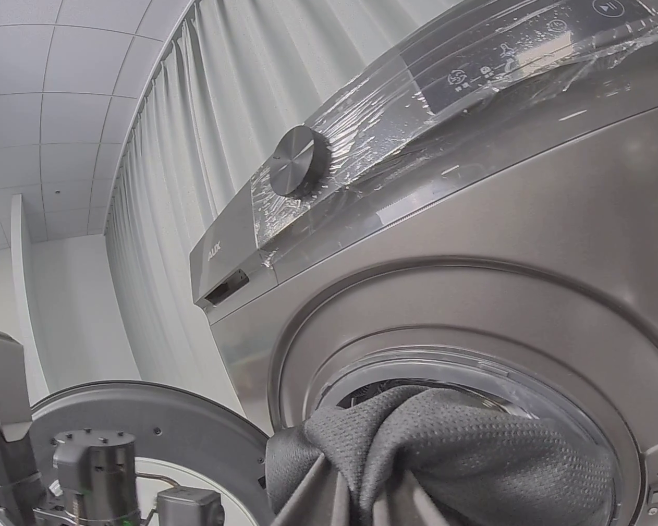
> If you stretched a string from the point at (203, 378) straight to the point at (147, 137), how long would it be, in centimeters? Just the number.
205.5
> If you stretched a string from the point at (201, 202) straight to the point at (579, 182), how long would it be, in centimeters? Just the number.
152.1
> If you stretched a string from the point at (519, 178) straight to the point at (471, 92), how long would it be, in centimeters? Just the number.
5.7
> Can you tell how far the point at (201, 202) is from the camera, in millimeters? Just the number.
1368
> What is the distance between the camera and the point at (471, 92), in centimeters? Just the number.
12.9
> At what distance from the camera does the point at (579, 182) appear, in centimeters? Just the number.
10.5
